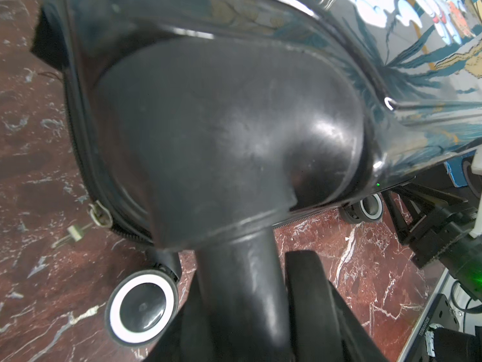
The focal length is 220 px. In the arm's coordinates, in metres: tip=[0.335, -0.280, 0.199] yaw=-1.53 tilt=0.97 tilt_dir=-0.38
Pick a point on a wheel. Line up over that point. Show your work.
Wheel: pixel (131, 318)
Going straight down, the gripper lands at: (180, 272)
Offset right in the image ~ -0.042 m
Offset up in the image ~ -0.028 m
Image right, in the arm's axes = (cos(yaw), sin(yaw)) = (cos(-1.53), sin(-1.53)) = (0.041, -0.999)
Image up, in the arm's axes = (-sin(yaw), cos(yaw)) = (0.999, 0.041)
Move = offset right * image right + offset up * image up = -0.042 * (0.041, -0.999) + (-0.028) * (0.999, 0.041) = (-0.030, 0.041) m
Goal = tip + move = (0.335, -0.280) + (-0.030, 0.041) = (0.305, -0.239) m
Distance to move = sqrt((-0.030)**2 + 0.041**2) = 0.051 m
Lined up already (within 0.02 m)? 0.051 >= 0.02, so no
